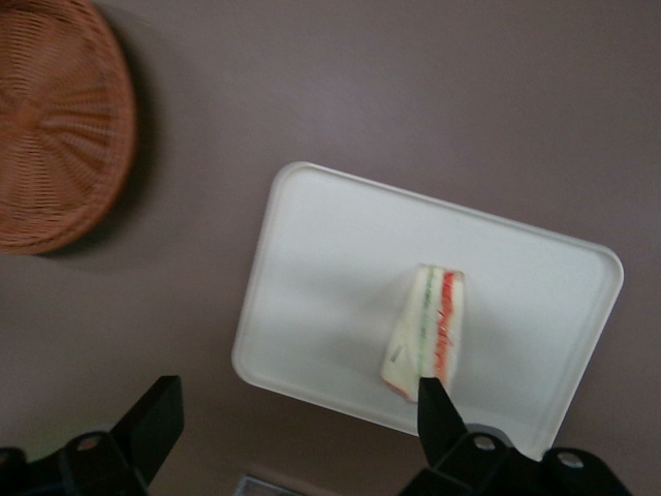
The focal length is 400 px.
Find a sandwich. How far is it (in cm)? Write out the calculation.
Location: (426, 331)
Opposite edges: (410, 400), (444, 269)
Apparent size = √((444 - 410)² + (400 - 269)²) = 135 px
Real size ≈ 14.1 cm
Distance = focal length × real size / apparent size = 400 × 14.1 / 135 = 41.8 cm
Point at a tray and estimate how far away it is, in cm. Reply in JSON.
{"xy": [321, 248], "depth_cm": 43.9}
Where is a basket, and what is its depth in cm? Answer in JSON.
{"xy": [52, 124], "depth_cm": 43.6}
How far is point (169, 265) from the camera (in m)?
0.46
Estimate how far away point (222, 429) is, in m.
0.49
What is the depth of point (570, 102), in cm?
39.0
